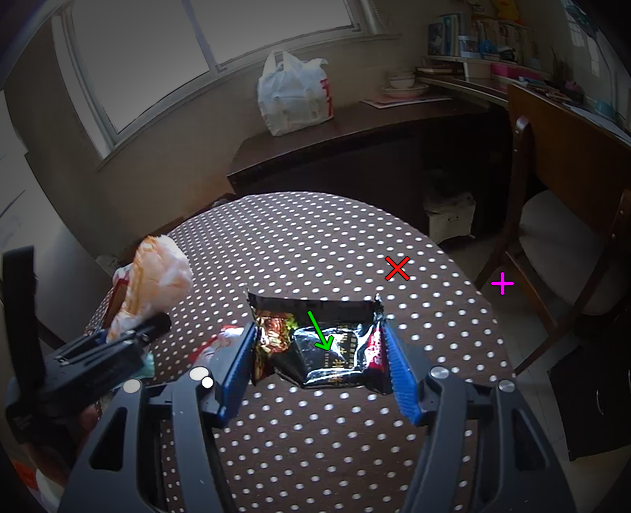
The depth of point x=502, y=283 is 78.4 cm.
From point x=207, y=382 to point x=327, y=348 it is 5.2 cm.
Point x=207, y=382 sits 6.7 cm from the camera.
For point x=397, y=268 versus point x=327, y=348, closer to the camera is point x=327, y=348.
